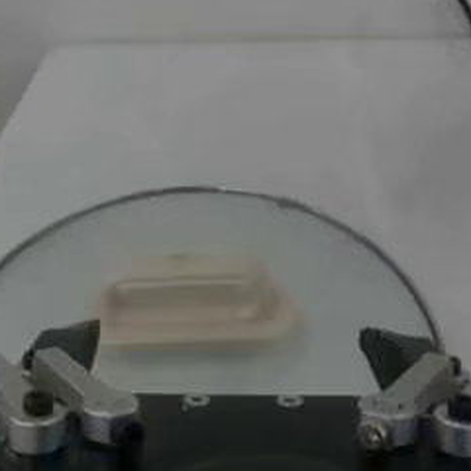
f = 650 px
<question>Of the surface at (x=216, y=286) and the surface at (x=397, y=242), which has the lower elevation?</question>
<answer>surface at (x=397, y=242)</answer>
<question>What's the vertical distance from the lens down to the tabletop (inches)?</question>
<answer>11.7</answer>
